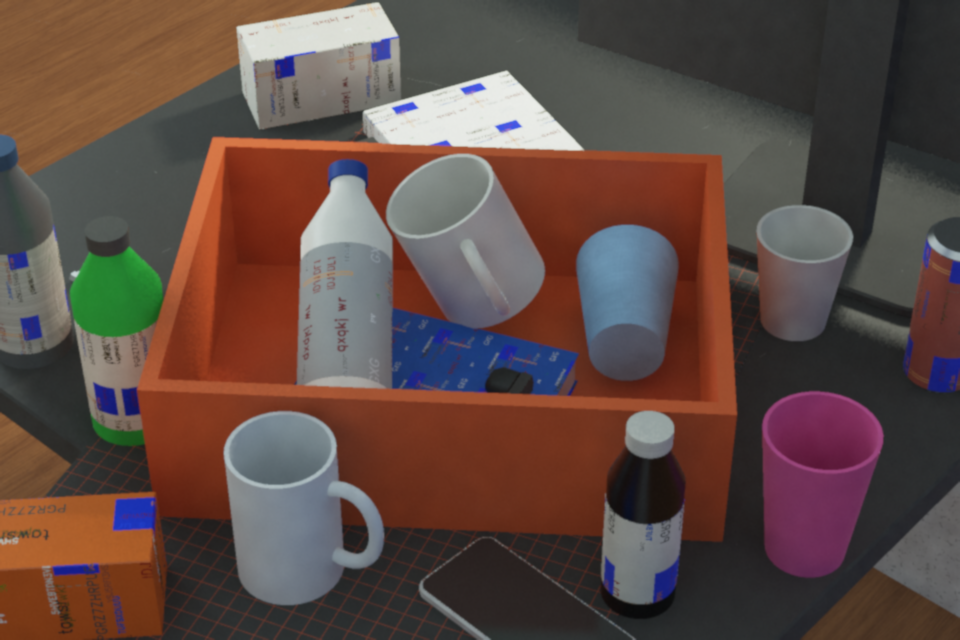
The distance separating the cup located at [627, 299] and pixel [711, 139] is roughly 0.34 metres.
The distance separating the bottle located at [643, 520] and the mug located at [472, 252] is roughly 0.27 metres.
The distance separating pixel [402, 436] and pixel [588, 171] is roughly 0.31 metres.
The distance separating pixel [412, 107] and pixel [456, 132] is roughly 0.06 metres.
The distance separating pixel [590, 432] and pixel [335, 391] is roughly 0.17 metres.
